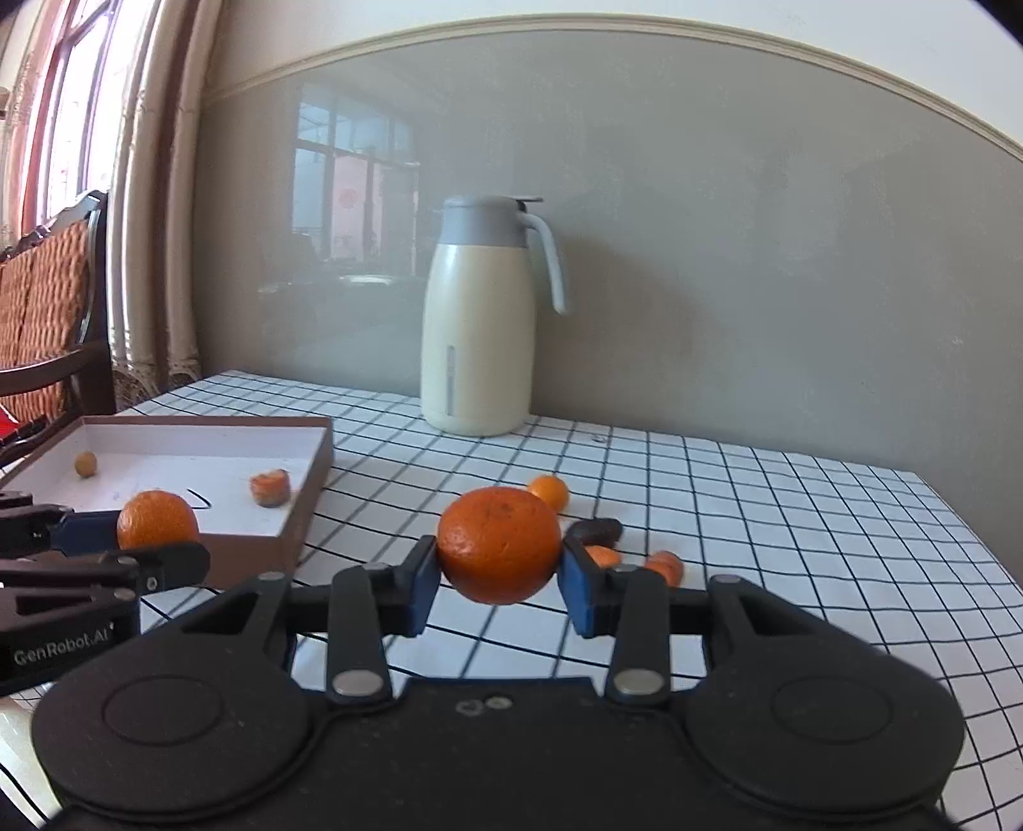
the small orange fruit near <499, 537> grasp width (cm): 3.4
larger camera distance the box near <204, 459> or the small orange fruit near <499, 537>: box
